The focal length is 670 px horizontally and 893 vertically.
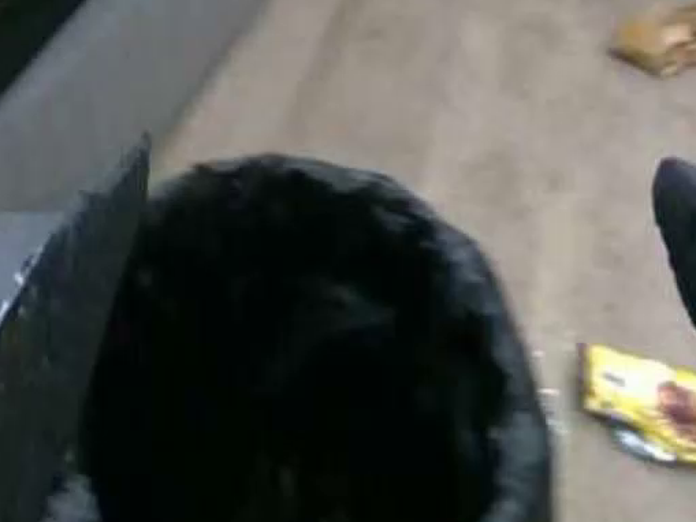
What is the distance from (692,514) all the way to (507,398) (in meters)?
0.349

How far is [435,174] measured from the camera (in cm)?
81.2

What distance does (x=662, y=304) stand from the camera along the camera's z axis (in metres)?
0.693

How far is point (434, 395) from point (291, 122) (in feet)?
1.752

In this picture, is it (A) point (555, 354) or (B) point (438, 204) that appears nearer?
(A) point (555, 354)

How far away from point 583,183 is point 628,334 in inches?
6.90

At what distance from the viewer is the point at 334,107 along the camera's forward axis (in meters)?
0.891

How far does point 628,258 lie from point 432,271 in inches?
17.47

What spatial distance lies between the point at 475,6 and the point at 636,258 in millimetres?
439

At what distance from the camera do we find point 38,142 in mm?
605

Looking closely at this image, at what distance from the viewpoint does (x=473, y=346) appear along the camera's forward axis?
34.7cm

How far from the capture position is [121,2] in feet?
2.267

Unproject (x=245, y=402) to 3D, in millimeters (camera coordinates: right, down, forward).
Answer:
(-68, 69, 451)

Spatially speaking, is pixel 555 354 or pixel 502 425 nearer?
pixel 502 425

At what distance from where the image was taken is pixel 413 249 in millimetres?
375

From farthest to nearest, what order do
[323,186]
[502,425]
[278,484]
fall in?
[278,484]
[323,186]
[502,425]

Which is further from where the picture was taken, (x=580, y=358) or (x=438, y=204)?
(x=438, y=204)

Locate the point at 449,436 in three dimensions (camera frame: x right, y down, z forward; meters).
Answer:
(0.057, 0.073, 0.387)

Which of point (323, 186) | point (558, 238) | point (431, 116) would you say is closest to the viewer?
point (323, 186)

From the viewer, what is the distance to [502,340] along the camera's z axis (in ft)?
1.073

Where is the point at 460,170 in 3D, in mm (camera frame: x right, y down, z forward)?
(137, -85, 815)

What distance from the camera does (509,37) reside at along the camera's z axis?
3.200ft

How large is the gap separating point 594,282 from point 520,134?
201 mm
